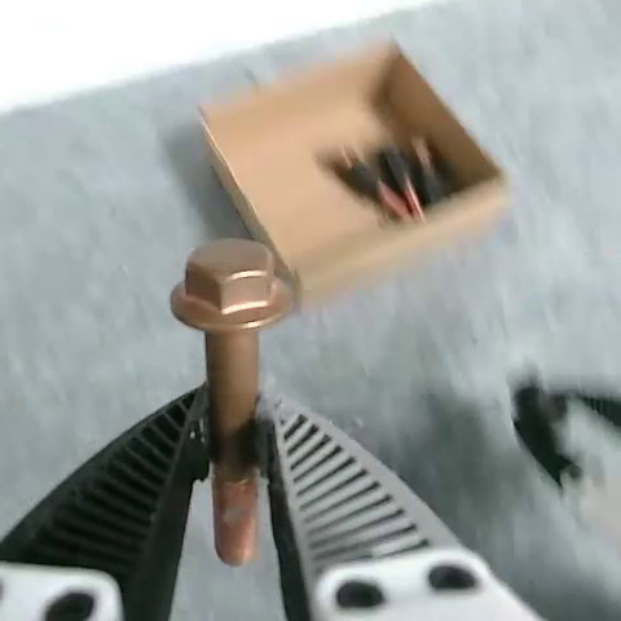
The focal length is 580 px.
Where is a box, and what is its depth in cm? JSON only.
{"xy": [369, 100], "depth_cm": 46.0}
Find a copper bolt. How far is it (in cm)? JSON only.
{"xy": [230, 296], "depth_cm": 10.0}
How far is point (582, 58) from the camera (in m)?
0.47
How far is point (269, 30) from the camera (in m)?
0.50
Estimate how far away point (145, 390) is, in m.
0.37
